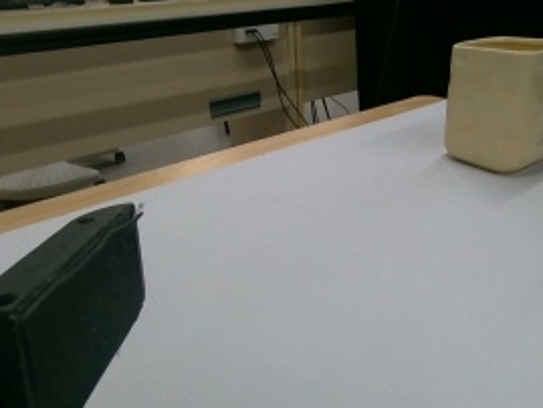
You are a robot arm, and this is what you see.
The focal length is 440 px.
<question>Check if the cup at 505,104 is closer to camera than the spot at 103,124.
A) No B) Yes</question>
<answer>B</answer>
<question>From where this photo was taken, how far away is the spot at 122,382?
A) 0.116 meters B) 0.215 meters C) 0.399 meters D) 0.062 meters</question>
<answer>B</answer>
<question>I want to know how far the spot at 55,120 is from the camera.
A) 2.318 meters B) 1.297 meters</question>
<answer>B</answer>
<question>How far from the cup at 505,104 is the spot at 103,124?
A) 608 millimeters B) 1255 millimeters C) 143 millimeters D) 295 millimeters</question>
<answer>B</answer>
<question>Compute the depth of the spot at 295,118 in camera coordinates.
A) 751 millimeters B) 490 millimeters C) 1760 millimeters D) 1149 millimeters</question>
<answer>C</answer>
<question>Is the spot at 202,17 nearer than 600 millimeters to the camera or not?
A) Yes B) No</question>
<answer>B</answer>
